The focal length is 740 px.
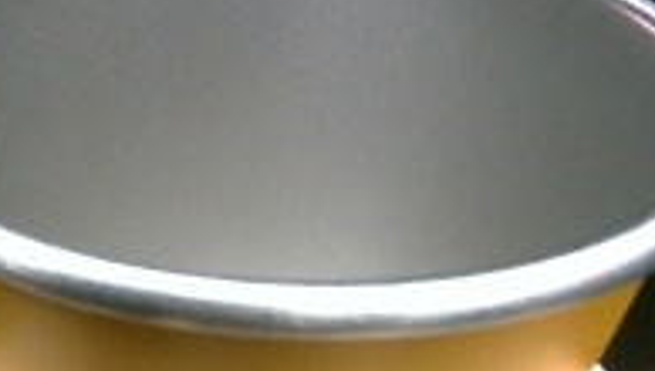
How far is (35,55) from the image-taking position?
8.3 cm

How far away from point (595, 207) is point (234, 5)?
4.9cm

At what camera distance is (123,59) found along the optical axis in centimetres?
9.3

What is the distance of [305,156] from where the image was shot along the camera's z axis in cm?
11.2

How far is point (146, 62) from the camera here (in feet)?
0.314

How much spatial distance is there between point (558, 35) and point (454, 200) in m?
0.028

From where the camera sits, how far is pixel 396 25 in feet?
0.315

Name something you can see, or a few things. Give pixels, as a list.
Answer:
- cup (295, 244)

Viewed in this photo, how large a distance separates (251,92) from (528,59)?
37 mm

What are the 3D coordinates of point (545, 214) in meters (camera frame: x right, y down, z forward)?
(0.024, 0.003, 0.090)

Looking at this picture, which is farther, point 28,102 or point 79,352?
point 28,102

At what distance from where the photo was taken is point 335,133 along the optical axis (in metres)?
0.108

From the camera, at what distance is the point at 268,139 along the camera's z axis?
0.111 m

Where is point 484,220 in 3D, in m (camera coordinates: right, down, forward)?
(0.019, 0.004, 0.100)

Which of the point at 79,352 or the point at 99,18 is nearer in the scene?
the point at 79,352

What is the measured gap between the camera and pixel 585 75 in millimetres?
81

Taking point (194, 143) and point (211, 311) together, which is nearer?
point (211, 311)
